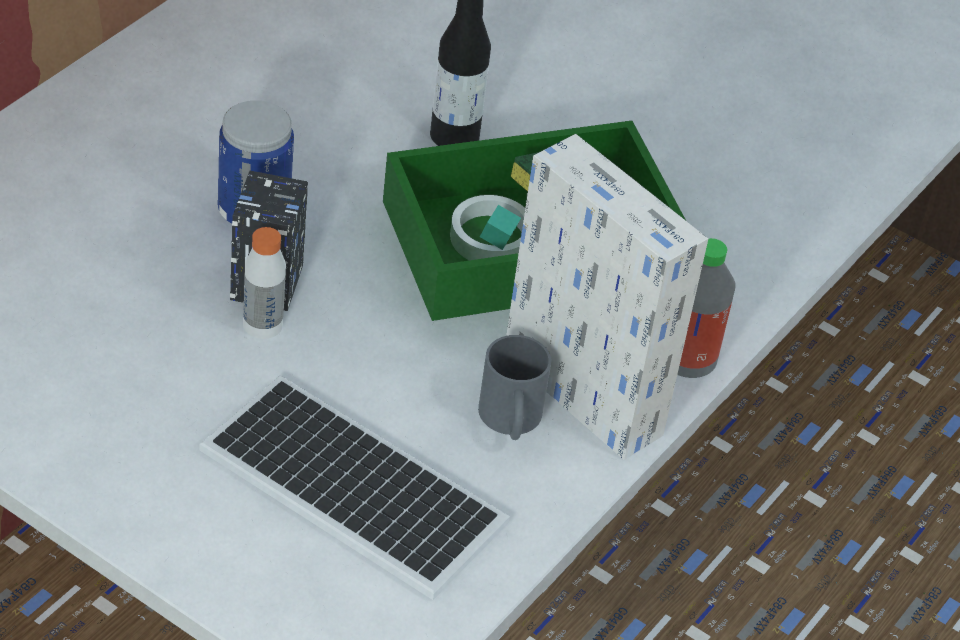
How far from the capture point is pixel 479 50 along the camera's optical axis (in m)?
2.653

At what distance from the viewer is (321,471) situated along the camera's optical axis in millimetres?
2351

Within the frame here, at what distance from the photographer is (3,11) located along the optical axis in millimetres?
2632

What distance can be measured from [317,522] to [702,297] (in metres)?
0.476

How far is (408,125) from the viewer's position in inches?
109.24

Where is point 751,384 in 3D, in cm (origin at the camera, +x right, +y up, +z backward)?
(42.2, -10.0, -357.6)

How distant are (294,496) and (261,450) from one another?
0.068 meters

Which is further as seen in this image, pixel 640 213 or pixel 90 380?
pixel 90 380

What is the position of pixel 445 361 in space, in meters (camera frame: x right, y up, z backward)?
(-0.037, -0.045, -2.501)

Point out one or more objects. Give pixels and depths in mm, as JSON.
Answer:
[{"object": "bottle", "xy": [264, 285], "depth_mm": 2441}, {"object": "box", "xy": [605, 292], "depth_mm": 2319}]

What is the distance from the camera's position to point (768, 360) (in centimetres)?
361.7

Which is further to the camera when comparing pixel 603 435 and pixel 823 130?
pixel 823 130

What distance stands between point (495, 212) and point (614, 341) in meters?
0.302

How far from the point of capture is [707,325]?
2.463 meters

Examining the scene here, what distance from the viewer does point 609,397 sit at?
2394 millimetres

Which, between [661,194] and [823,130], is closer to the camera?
[661,194]

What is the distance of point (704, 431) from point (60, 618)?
100.9 cm

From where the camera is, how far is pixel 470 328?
100.03 inches
